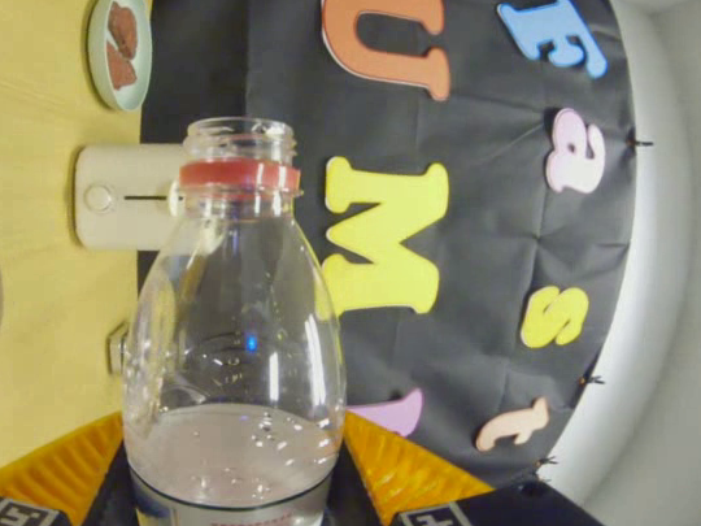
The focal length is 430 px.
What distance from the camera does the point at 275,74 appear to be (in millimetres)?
732

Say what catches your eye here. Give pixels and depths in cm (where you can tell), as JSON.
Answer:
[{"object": "small plate", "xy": [120, 47], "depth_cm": 44.7}, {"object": "cream box", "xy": [120, 198], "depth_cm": 38.6}, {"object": "clear plastic bottle", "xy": [231, 372]}]

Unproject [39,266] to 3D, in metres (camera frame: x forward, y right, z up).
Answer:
(0.332, -0.296, -0.008)

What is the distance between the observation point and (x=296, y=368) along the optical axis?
0.322 ft

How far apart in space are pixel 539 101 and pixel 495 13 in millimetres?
273

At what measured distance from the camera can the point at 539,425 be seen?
1.24 metres

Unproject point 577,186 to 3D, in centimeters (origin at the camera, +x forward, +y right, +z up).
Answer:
(103.4, 63.7, 22.0)

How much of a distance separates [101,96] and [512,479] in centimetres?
173.8

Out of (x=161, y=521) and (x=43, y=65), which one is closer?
(x=161, y=521)

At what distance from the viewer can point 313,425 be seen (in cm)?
10.0

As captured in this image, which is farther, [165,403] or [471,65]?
[471,65]

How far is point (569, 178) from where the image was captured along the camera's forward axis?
3.345 feet

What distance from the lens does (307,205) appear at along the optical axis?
0.81 metres

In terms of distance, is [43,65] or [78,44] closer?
[43,65]

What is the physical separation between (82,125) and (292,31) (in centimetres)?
50.7

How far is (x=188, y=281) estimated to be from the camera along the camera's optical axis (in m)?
0.09

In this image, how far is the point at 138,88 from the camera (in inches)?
21.18

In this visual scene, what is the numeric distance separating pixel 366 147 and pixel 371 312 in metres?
0.39
